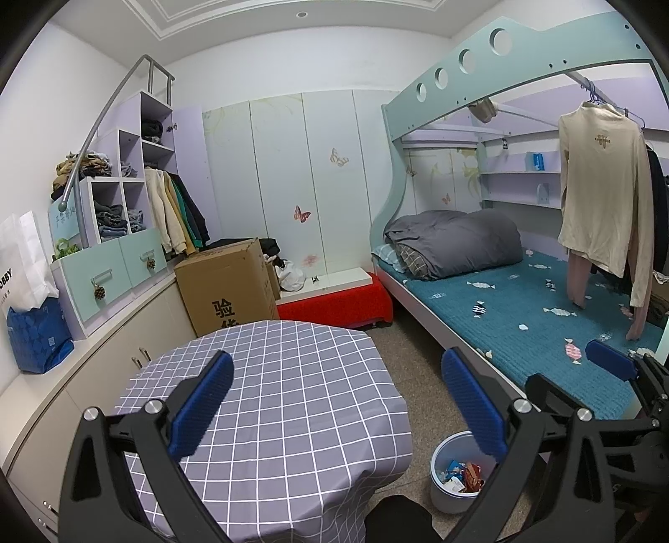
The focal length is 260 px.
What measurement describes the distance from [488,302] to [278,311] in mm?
1256

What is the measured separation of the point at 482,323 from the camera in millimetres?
938

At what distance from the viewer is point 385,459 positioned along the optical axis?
0.272 m

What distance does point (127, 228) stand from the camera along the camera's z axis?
2.993 feet

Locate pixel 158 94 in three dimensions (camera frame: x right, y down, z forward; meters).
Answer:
(-1.454, -1.509, 1.294)

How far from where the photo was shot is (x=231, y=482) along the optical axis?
233mm

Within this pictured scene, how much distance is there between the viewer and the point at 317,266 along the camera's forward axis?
200.5 centimetres

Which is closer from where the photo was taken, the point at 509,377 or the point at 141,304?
the point at 509,377

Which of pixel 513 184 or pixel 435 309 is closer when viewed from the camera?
pixel 435 309

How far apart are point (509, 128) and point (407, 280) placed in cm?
153.2

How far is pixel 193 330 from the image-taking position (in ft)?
4.168

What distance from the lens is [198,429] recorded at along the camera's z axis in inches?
3.05

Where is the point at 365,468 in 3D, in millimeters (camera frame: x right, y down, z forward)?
(35, 231, 252)

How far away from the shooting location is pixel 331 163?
5.866ft

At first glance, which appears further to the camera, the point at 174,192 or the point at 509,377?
the point at 174,192

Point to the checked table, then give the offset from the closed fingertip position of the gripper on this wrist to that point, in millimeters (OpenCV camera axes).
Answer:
(292,376), offset (-80, 142, 310)

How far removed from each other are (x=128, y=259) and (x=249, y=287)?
2.092 feet

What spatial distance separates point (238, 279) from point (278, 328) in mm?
692
